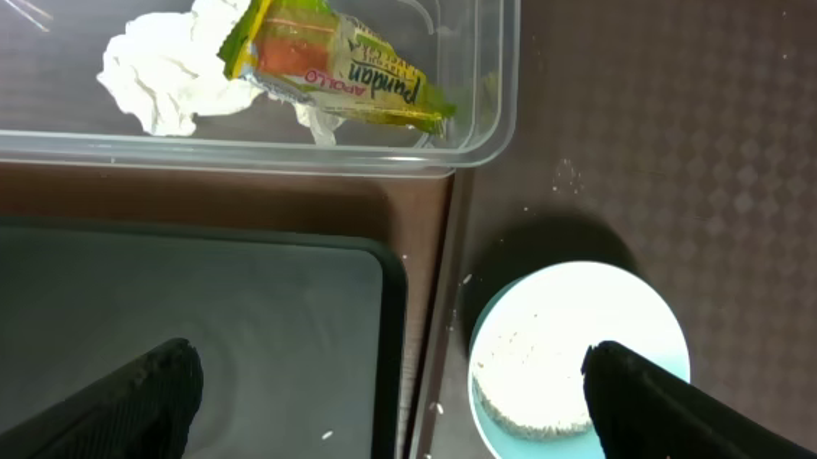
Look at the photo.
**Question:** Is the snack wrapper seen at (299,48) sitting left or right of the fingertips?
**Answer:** Left.

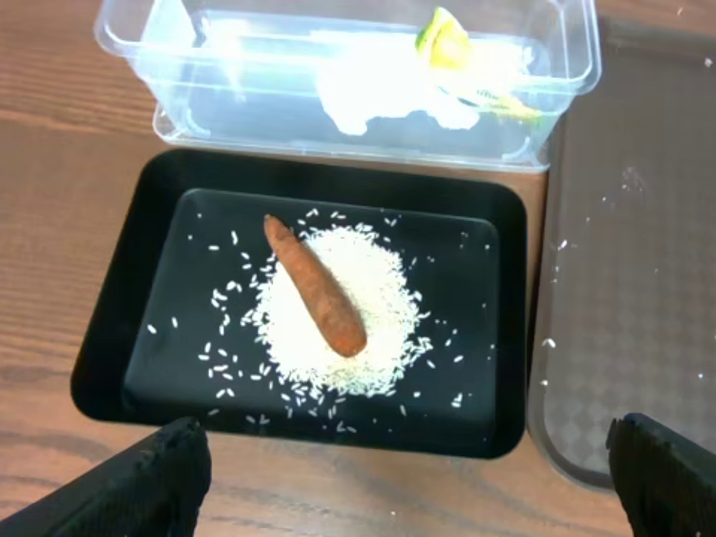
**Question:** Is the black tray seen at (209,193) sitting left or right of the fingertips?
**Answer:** Left.

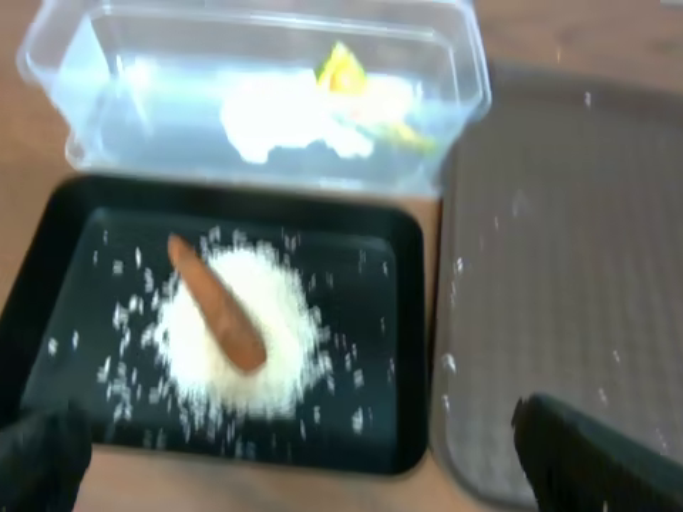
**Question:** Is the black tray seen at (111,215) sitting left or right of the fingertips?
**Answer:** Left.

